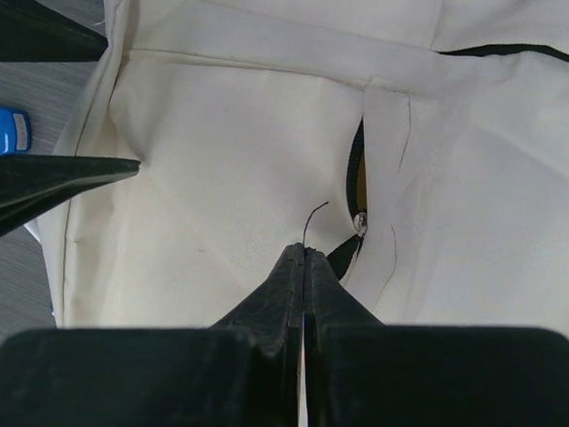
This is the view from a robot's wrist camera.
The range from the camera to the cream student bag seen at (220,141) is 23 centimetres.
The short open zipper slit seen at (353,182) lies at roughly 23 centimetres from the camera.
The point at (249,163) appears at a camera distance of 23 centimetres.
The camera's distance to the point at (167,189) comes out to 24 centimetres.
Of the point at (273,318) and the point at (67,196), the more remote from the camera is the point at (67,196).
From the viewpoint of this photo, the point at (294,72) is 23 centimetres away.
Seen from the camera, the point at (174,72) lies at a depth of 23 centimetres.
